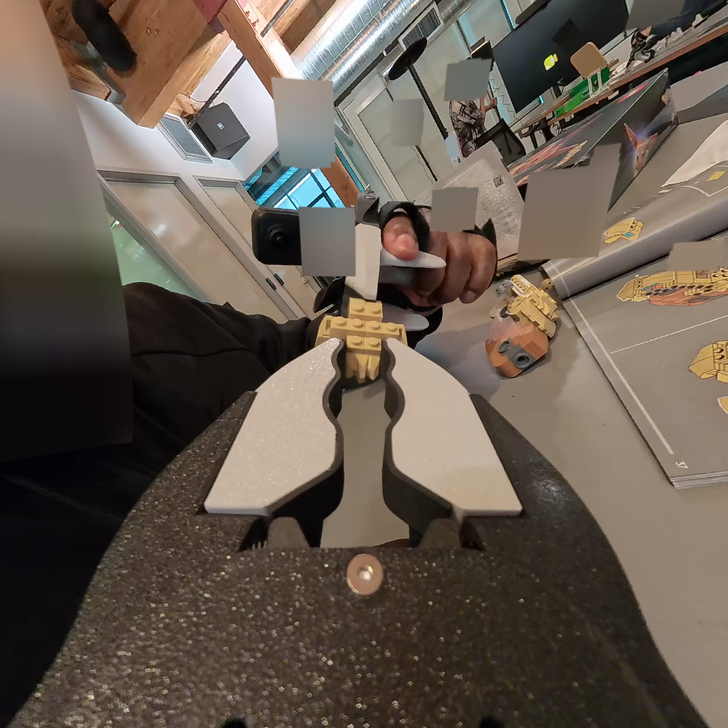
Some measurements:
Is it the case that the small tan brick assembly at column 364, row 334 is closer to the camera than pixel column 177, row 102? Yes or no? Yes.
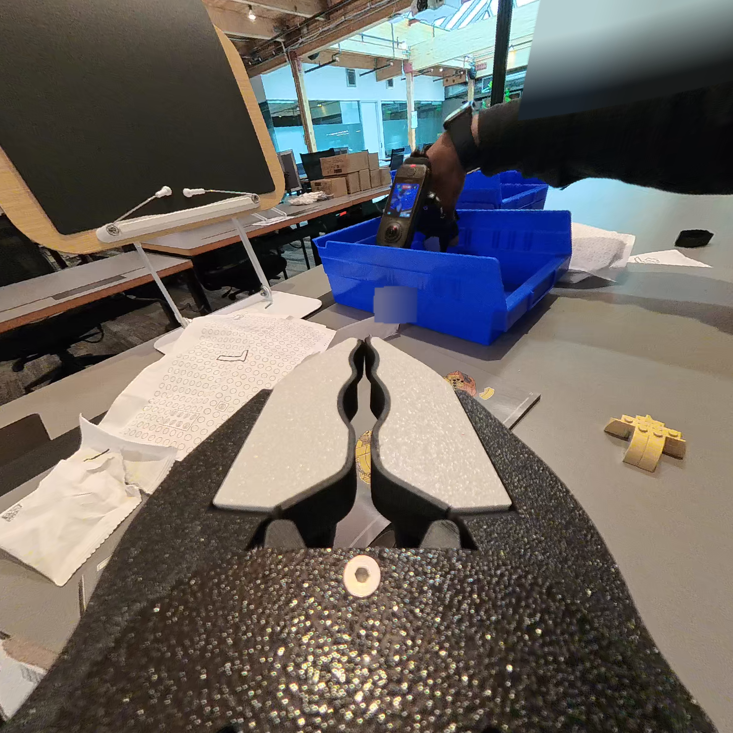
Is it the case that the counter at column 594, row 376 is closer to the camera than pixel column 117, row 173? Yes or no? Yes.
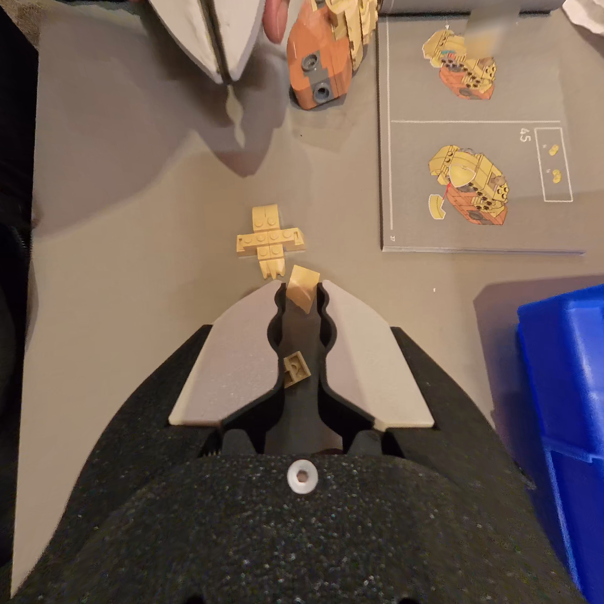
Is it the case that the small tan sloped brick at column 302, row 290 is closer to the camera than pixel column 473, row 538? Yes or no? No.
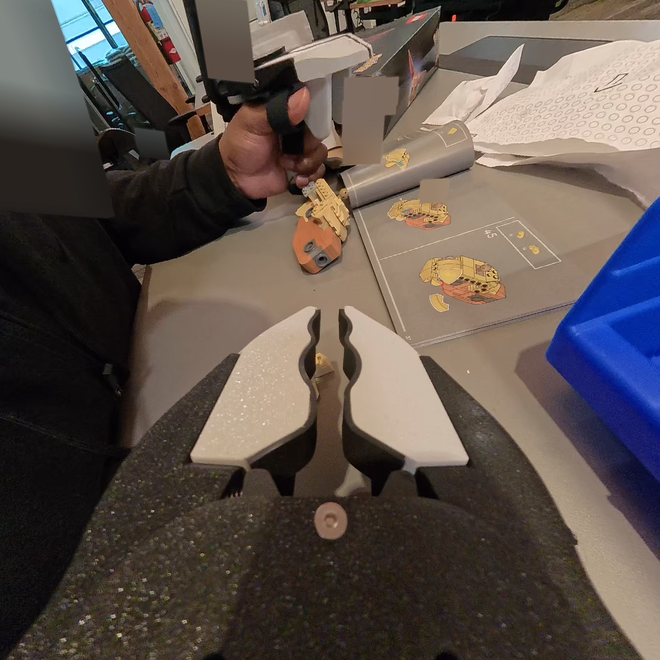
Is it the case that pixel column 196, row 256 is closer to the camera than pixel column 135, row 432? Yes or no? No.
